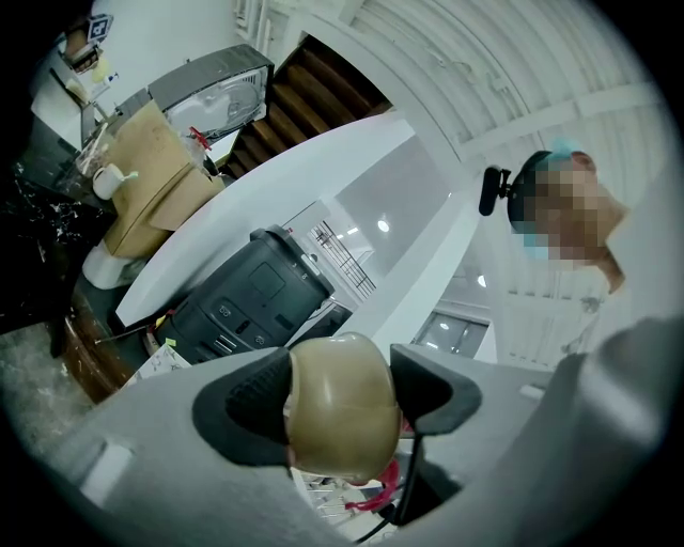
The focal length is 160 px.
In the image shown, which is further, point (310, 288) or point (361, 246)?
point (361, 246)

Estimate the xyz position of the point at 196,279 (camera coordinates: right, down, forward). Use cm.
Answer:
(-99.3, 5.7, 88.2)

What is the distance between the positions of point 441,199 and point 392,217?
5.446 ft

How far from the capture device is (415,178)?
4122 millimetres

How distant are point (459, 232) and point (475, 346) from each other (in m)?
5.888

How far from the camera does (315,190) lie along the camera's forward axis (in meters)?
1.502

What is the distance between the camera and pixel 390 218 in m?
5.206

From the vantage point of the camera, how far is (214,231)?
61.7 cm

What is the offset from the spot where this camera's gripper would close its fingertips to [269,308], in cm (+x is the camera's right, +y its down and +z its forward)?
(-37.0, 13.4, 65.4)

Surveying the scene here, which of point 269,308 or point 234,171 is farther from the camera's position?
point 234,171

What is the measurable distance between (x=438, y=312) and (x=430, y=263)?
653.0cm

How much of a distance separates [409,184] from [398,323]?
16.292 ft

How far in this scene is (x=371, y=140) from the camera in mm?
1088

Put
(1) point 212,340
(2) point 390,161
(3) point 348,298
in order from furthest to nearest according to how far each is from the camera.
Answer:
(3) point 348,298
(2) point 390,161
(1) point 212,340

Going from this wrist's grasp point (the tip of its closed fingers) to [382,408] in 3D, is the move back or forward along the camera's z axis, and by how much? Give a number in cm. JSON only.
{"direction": "back", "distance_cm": 2.7}

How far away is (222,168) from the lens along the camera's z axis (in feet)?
6.564

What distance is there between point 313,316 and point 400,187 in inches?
189.02

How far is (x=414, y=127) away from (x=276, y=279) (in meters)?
1.553

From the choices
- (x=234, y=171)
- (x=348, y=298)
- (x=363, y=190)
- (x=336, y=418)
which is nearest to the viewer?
(x=336, y=418)

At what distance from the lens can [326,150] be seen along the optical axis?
0.754 meters

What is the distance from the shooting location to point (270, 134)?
1566 mm

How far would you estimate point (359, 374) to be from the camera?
9.2 cm

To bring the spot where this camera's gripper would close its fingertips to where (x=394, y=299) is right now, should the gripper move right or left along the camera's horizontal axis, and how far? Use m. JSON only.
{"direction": "right", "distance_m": 0.232}

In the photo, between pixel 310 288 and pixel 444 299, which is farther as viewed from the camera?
pixel 444 299

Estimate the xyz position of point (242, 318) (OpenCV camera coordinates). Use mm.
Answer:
(-487, 235, 700)

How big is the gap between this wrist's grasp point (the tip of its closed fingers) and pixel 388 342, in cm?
61.3

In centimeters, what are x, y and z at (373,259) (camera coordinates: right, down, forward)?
(117.9, -44.7, 592.1)
